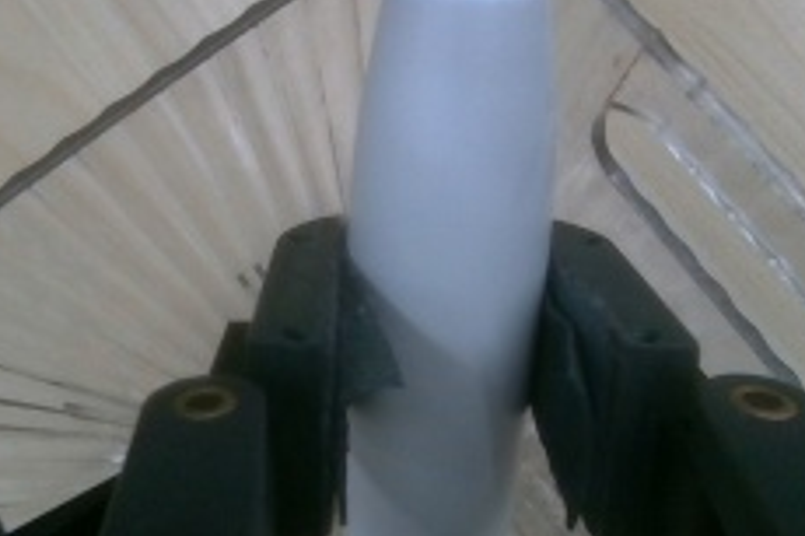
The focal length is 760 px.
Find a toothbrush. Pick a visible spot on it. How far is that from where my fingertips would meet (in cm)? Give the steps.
Where the fingertips would meet: at (425, 286), depth ~ 11.2 cm
Toothbrush: at (453, 176), depth ~ 8.1 cm
Ahead = object depth - fingertip depth = 8.1 - 11.2 = -3.1 cm
Right of the fingertips ~ 0.0 cm
Down from the fingertips ~ -1.4 cm
Straight-line distance = sqrt(ahead**2 + right**2 + down**2) = sqrt((-3.1)**2 + 0.0**2 + (-1.4)**2) = 3.4 cm
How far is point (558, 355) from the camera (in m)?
0.087
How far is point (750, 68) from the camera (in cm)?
20.4
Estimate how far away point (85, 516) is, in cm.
6.7
